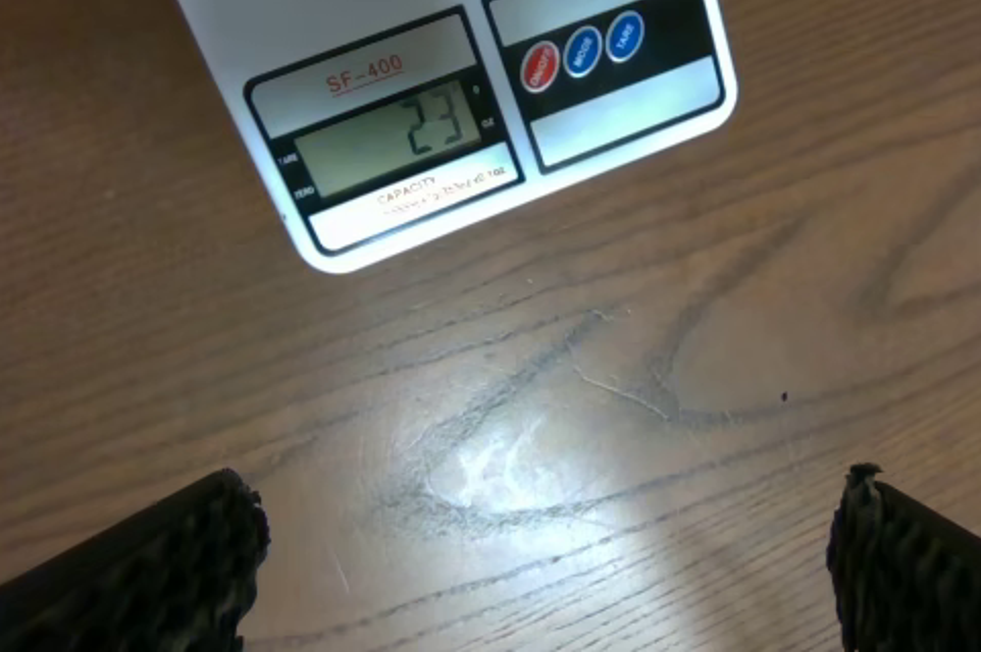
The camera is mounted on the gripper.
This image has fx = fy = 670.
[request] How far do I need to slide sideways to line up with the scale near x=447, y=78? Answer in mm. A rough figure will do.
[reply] Estimate: 31mm left.
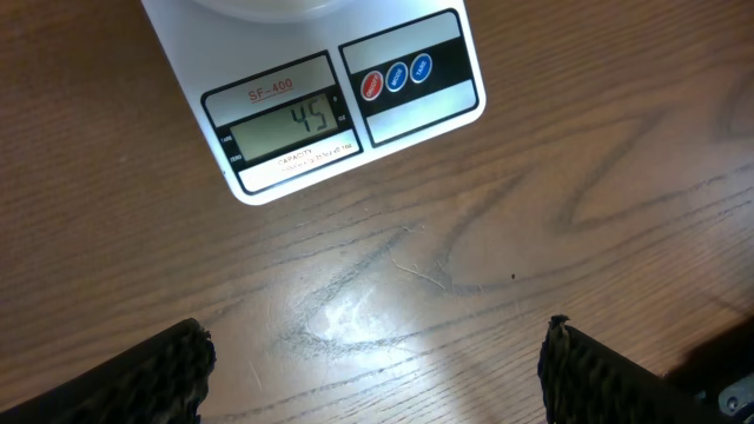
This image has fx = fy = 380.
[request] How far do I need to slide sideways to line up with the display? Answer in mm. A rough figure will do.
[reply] Estimate: 40mm left.
